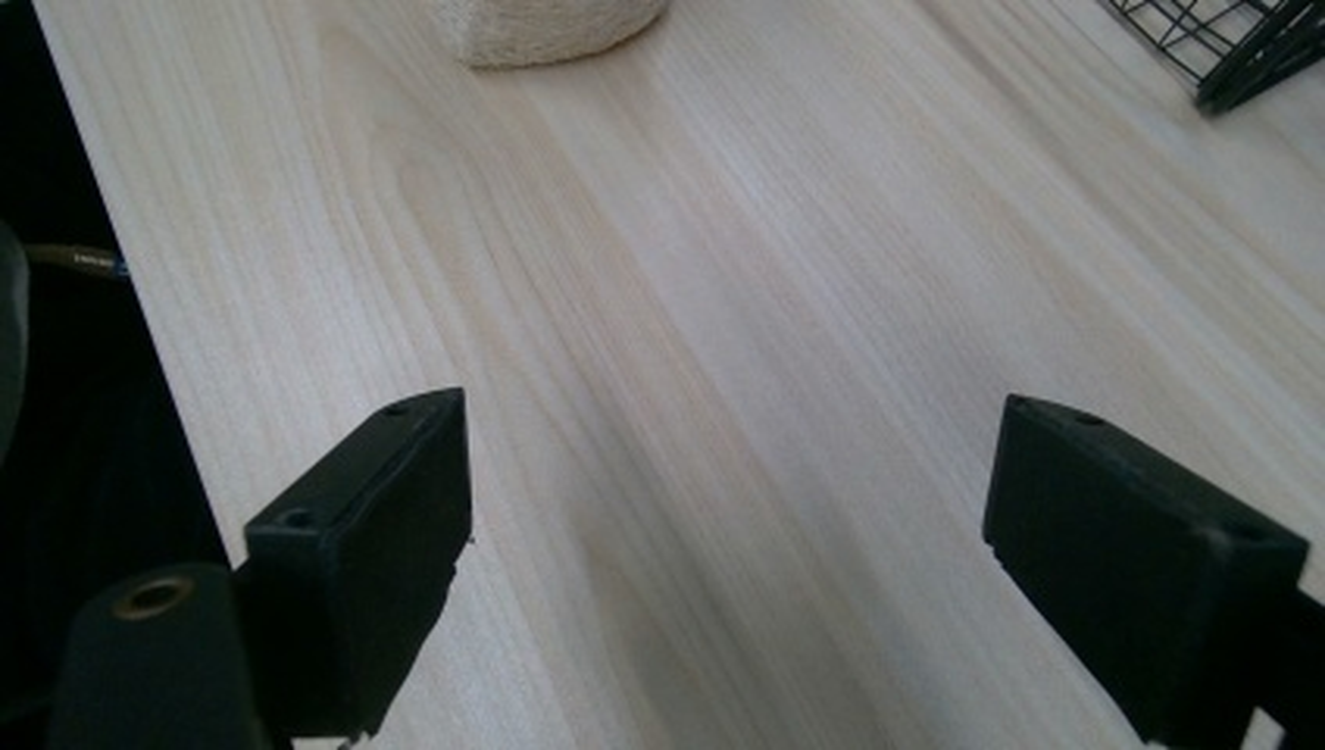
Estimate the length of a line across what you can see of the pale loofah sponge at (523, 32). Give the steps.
Real size ≈ 4.8 cm
Opposite edges: (445, 32), (635, 32)
Size in the image = 635 − 445 = 190 px
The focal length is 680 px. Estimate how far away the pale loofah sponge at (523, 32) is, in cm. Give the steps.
Depth = focal length × real size / size in the image = 680 × 4.8 / 190 = 17.2 cm
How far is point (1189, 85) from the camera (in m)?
0.16
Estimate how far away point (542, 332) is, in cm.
15.2
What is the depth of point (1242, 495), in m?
0.13
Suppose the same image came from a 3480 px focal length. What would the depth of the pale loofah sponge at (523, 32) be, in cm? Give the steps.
Depth = focal length × real size / size in the image = 3480 × 4.8 / 190 = 87.9 cm
